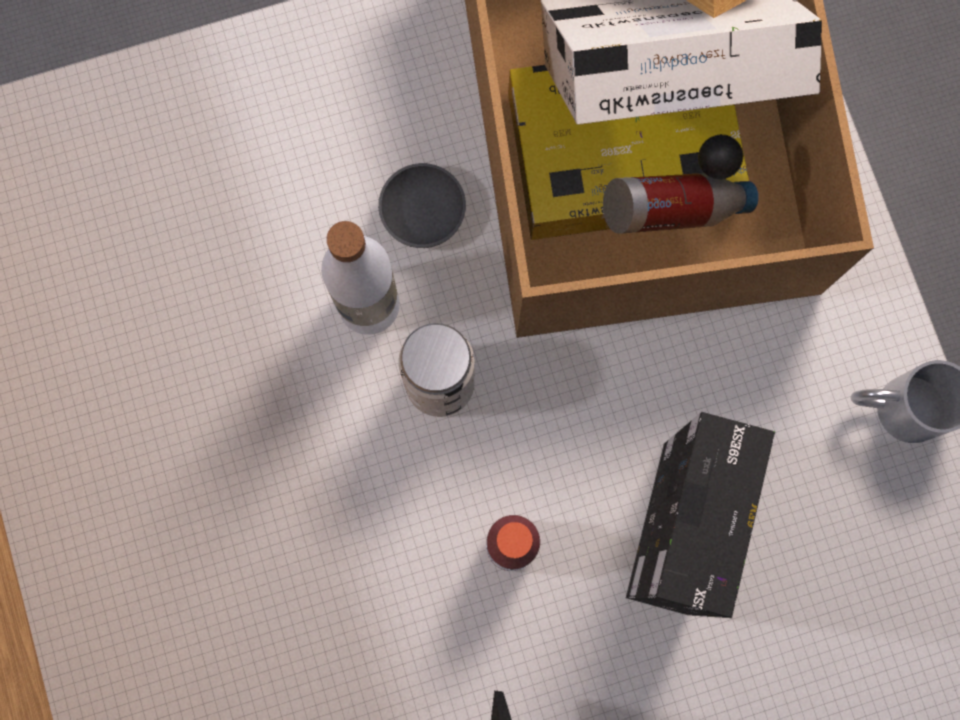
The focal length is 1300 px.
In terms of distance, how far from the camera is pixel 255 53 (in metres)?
1.304

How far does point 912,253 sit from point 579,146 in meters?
1.085

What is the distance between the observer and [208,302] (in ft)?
4.124

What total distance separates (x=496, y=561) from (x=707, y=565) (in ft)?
0.681

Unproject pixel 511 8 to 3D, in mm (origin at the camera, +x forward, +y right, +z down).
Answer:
(1311, 32, -356)

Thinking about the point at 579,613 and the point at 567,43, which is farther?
the point at 579,613

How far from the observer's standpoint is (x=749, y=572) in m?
1.211

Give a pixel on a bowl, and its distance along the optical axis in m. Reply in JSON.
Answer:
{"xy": [422, 205], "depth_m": 1.271}

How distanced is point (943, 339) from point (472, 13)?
46.83 inches

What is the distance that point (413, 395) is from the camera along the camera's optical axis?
1151 mm

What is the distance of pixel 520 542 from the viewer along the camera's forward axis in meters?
1.101

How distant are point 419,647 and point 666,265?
43.4 centimetres

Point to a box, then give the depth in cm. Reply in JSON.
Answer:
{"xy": [701, 517], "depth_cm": 100.9}

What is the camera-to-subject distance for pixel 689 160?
3.994 ft

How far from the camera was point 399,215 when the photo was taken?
49.95 inches

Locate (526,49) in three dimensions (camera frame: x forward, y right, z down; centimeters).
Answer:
(130.3, 4.7, -31.2)

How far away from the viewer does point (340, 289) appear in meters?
1.104

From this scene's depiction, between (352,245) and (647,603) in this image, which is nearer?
(352,245)

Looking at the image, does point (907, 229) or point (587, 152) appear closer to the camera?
point (587, 152)
